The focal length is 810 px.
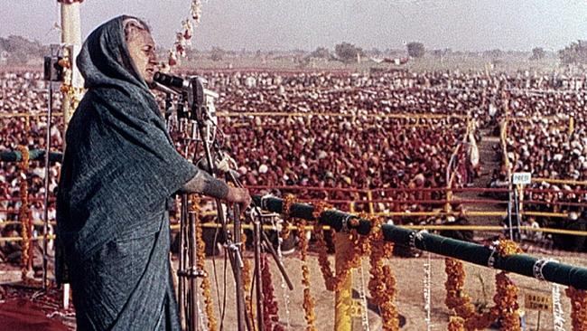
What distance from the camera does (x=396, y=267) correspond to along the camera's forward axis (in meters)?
8.86

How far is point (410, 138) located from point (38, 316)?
21.1m

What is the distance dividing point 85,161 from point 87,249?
0.71ft

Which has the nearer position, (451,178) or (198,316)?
(198,316)

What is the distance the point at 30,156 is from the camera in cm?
482

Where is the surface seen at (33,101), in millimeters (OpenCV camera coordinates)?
(-11439, -2805, 35594)

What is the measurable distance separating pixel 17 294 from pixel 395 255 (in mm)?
5476

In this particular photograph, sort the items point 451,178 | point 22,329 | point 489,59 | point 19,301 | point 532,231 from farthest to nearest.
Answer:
point 489,59
point 451,178
point 532,231
point 19,301
point 22,329

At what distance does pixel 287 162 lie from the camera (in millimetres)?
17344

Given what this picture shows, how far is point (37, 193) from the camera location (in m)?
11.0

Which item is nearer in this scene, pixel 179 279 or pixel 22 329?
pixel 179 279

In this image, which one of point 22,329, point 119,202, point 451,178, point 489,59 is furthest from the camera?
point 489,59

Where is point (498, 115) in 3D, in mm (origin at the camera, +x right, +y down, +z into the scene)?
(9155, -2233, 36000)

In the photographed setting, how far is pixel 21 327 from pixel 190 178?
5.86 ft

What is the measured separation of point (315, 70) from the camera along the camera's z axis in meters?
49.3

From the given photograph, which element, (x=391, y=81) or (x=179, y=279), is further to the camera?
(x=391, y=81)

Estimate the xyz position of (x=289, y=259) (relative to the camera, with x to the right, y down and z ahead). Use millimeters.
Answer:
(-46, 1054, 9109)

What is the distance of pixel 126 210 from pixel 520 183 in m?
9.02

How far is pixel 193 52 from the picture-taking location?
1182 inches

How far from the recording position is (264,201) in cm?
329

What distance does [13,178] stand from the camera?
44.3 ft

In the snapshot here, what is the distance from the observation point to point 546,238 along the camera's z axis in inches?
437

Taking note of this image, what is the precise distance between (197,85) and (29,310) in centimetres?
220
